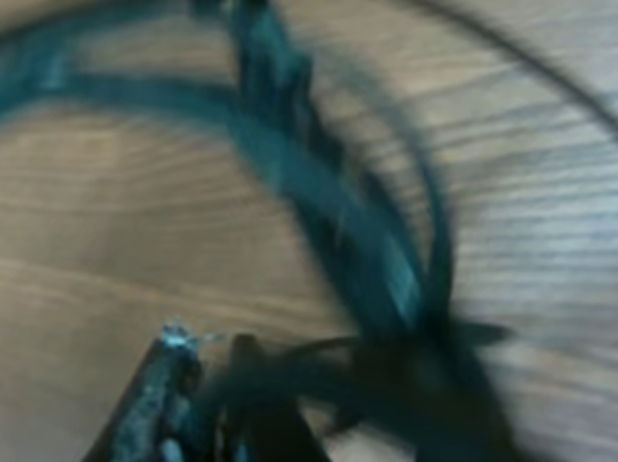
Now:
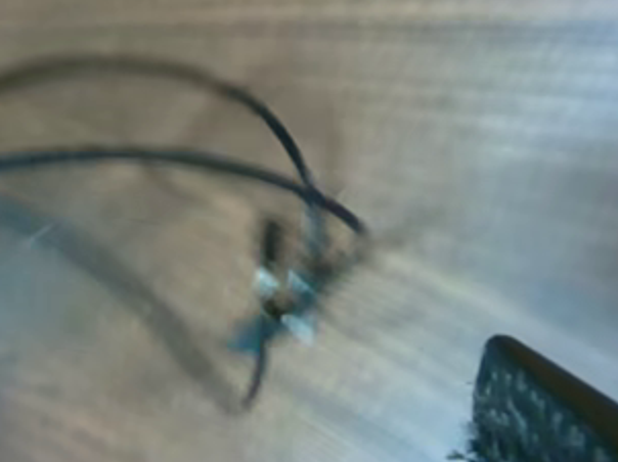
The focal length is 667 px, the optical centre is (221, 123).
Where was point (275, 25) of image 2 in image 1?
[553, 149]
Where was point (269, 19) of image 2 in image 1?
[543, 144]
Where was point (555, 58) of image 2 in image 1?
out of view
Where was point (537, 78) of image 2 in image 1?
out of view
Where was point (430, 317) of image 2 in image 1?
out of view
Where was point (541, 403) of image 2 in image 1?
on the gripper
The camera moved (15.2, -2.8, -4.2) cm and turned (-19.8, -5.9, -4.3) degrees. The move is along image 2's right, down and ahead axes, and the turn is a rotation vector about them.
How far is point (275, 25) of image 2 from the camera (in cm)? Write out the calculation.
Same point in image 1: (553, 149)
Lens distortion: small
Without the rotation = (553, 149) rotated by (19.8, 5.9, 4.3) degrees = (667, -63)
Disparity in x = 667 - 275 = 392 px
Pixels from centre = 667 - 221 = 446 px
Depth = (focal length * move right - pixels from centre * move ahead) / disparity = (667 * 15.2 - 446 * (-4.2)) / 392 = (10138.4 - (-1873.2)) / 392 = 12011.6 / 392 = 30.6 cm
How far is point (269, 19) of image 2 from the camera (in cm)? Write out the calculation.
Same point in image 1: (543, 144)
Lens distortion: small
Without the rotation = (543, 144) rotated by (19.8, 5.9, 4.3) degrees = (657, -69)
Disparity in x = 657 - 269 = 388 px
Pixels from centre = 657 - 221 = 436 px
Depth = (focal length * move right - pixels from centre * move ahead) / disparity = (667 * 15.2 - 436 * (-4.2)) / 388 = (10138.4 - (-1831.2)) / 388 = 11969.6 / 388 = 30.8 cm
